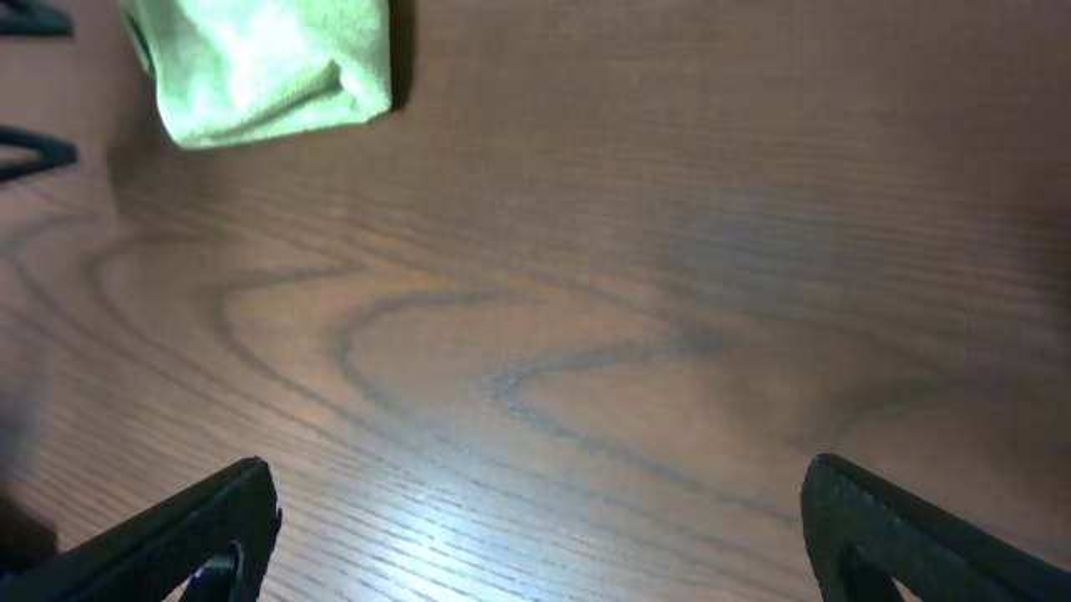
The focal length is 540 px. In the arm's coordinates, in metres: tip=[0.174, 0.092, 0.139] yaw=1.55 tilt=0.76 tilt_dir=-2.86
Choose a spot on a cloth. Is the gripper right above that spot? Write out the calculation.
Cloth: at (270, 67)
Spot straight below the gripper: (627, 476)
Error right in the image: about -0.179 m
Error up in the image: about 0.213 m
Image right, in the arm's axes = (cos(yaw), sin(yaw)) = (cos(1.55), sin(1.55)) = (0.021, 1.000)
Image up, in the arm's axes = (-sin(yaw), cos(yaw)) = (-1.000, 0.021)
Move = error right * image right + error up * image up = -0.179 * (0.021, 1.000) + 0.213 * (-1.000, 0.021) = (-0.217, -0.175) m
New position = tip + move = (0.174, 0.092) + (-0.217, -0.175) = (-0.043, -0.083) m
Length of the move = sqrt((-0.217)^2 + (-0.175)^2) = 0.279 m
Lined up (within 0.02 m)? 0.279 >= 0.02, so no
